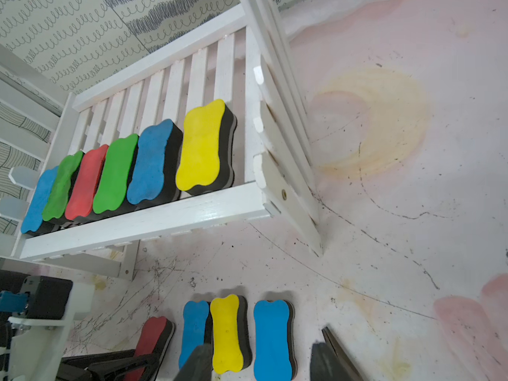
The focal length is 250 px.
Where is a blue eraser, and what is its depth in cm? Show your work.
Pixel: (275, 362)
Edge pixels: (256, 343), (292, 343)
Size in pixels = 292 - 256 = 36 px
Real size: about 3.6 cm
Depth = focal length * real size / size in pixels = 250 * 3.6 / 36 = 25.0 cm
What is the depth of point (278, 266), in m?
0.290
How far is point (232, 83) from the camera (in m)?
0.225
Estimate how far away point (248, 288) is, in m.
0.296
